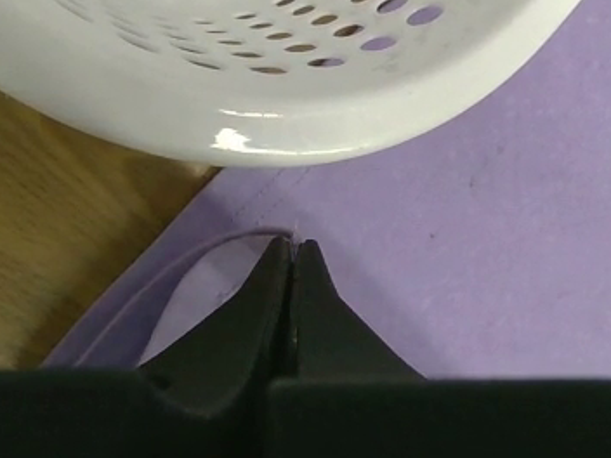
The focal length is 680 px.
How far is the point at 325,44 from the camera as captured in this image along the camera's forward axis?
5.27 inches

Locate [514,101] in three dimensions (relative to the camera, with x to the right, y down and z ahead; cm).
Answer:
(7.2, -4.4, 23.1)

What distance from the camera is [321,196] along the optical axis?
21.0cm

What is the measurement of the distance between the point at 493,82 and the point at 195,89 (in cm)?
5.4

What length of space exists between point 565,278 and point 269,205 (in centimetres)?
12.9

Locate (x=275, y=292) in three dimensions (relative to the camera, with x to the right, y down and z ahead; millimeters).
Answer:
(-5, 10, 113)

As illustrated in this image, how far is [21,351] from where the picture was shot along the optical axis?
7.35 inches

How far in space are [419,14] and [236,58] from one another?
0.125 ft

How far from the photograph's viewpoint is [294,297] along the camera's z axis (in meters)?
0.110

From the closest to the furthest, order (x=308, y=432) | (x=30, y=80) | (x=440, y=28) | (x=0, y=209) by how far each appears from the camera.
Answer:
1. (x=308, y=432)
2. (x=30, y=80)
3. (x=440, y=28)
4. (x=0, y=209)

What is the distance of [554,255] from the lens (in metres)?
0.258

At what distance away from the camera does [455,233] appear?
0.773 feet

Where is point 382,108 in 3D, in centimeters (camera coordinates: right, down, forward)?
(1.3, -2.0, 11.0)

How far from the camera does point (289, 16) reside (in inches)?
6.18

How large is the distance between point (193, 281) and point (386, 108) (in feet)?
0.352

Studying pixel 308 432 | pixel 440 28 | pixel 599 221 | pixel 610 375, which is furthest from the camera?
pixel 610 375

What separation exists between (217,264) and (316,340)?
114 millimetres

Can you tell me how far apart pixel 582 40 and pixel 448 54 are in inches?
5.79

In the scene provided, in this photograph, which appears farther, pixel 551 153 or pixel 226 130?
pixel 551 153

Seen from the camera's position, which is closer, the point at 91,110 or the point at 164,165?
the point at 91,110

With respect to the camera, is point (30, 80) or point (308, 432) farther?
point (30, 80)

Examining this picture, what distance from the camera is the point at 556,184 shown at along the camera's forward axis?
24.9 cm

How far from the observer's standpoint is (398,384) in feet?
0.113
